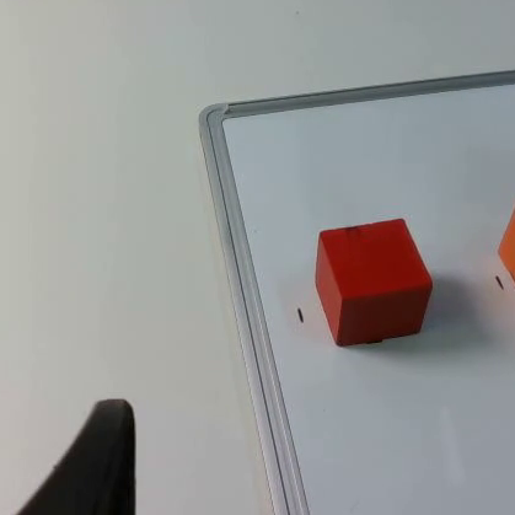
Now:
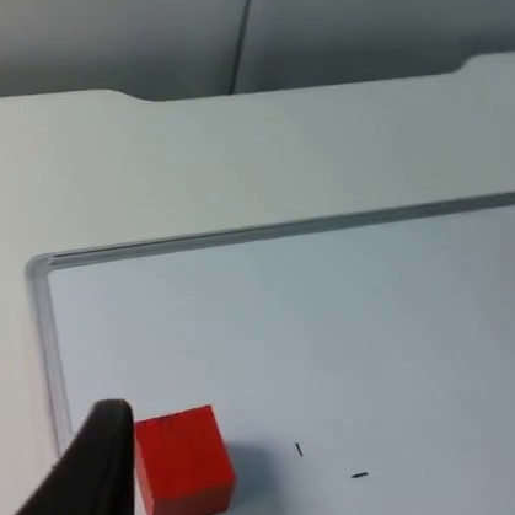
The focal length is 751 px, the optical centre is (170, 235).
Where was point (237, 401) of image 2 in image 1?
[427, 236]
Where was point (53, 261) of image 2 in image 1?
[228, 109]
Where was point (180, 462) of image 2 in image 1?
[370, 267]
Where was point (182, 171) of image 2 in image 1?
[360, 30]
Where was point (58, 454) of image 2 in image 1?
[238, 277]
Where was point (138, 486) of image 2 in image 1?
[321, 306]
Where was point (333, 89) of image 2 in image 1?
out of view
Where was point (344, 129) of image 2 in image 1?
out of view
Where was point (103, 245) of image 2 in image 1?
[278, 97]
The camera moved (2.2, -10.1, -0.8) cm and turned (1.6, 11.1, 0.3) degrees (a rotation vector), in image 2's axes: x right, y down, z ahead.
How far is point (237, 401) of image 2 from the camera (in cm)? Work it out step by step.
Same point in image 1: (427, 236)
Lens distortion: small
With the camera's turn undone = (427, 236) rotated by (-1.6, -11.1, -0.3) degrees = (273, 256)
Shift in y = 256 - 401 = -145 px
Pixels from centre = 256 - 235 = 21 px
Depth = (focal length × move down - pixels from centre × move ahead) / shift = (751 × (-10.1) - 21 × (-0.8)) / (-145) = (-7585.1 - (-16.8)) / (-145) = -7568.3 / (-145) = 52.2 cm
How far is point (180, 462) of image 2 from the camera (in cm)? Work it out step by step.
Same point in image 1: (370, 267)
Lens distortion: small
With the camera's turn undone = (370, 267) rotated by (-1.6, -11.1, -0.3) degrees = (220, 286)
Shift in y = 286 - 462 = -176 px
Pixels from centre = 286 - 235 = 51 px
Depth = (focal length × move down - pixels from centre × move ahead) / shift = (751 × (-10.1) - 51 × (-0.8)) / (-176) = (-7585.1 - (-40.8)) / (-176) = -7544.3 / (-176) = 42.9 cm
